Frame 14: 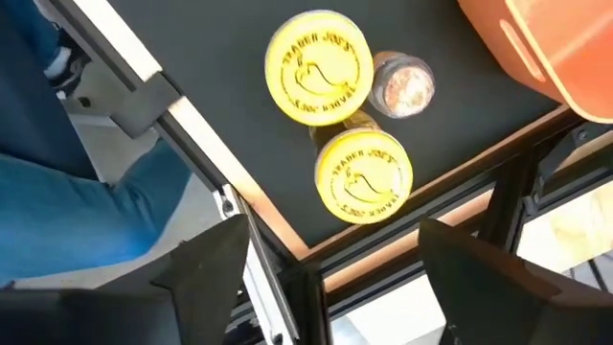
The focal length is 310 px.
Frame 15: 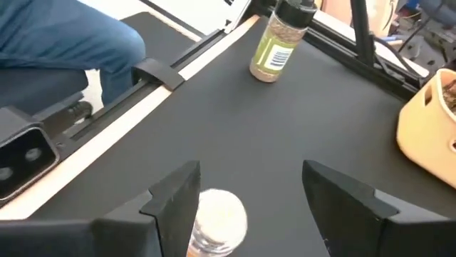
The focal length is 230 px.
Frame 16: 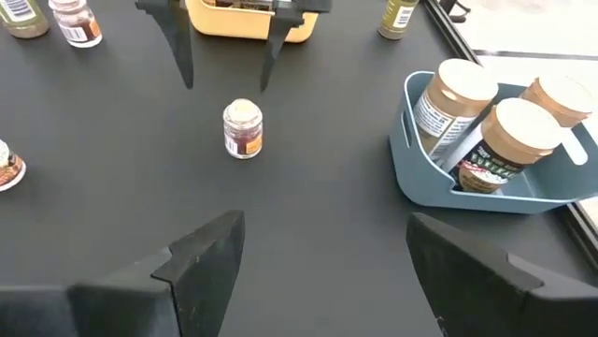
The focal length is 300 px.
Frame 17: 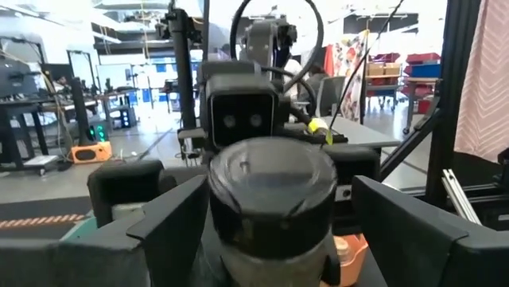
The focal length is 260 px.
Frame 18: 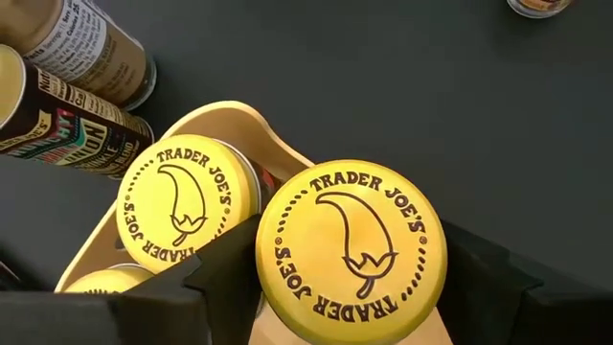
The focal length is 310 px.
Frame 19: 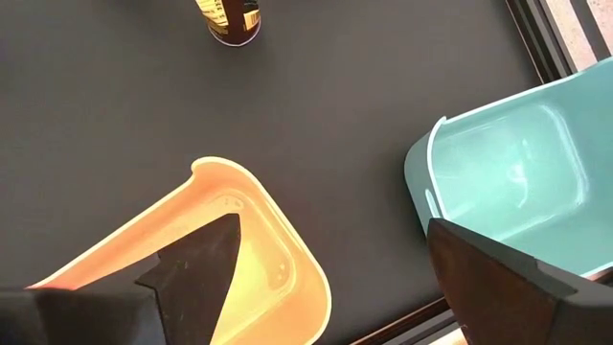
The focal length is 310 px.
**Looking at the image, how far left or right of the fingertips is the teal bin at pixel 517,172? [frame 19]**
Right: 0.200 m.

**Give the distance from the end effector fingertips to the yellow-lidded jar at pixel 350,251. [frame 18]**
0.035 m.

